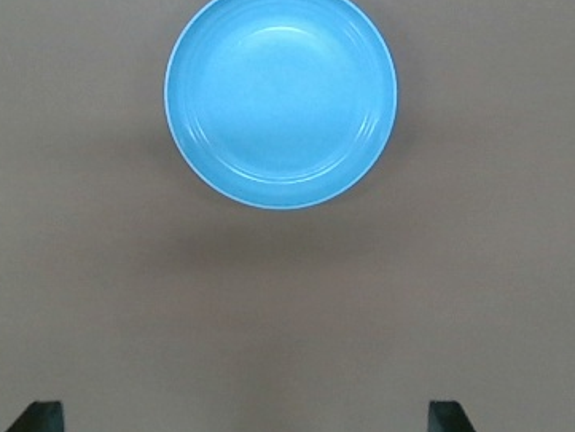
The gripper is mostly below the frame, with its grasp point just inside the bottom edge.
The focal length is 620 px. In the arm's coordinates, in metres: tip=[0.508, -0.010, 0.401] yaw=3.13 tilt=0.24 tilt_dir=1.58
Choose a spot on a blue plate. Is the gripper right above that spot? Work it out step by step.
Blue plate: pixel (282, 93)
Going straight down, the gripper lands at: (271, 105)
Gap right in the picture ≈ 0.010 m
Gap up in the picture ≈ 0.010 m
Picture right, in the arm's axes = (cos(yaw), sin(yaw)) = (cos(3.13), sin(3.13)) = (-1.000, 0.012)
Picture up, in the arm's axes = (-sin(yaw), cos(yaw)) = (-0.012, -1.000)
Move = gap right × picture right + gap up × picture up = 0.010 × (-1.000, 0.012) + 0.010 × (-0.012, -1.000) = (-0.010, -0.010) m
Target = tip + move = (0.508, -0.010) + (-0.010, -0.010) = (0.498, -0.020) m
Distance to move = √((-0.010)² + (-0.010)²) = 0.014 m
Lined up (within 0.02 m)? 0.014 < 0.02, so yes
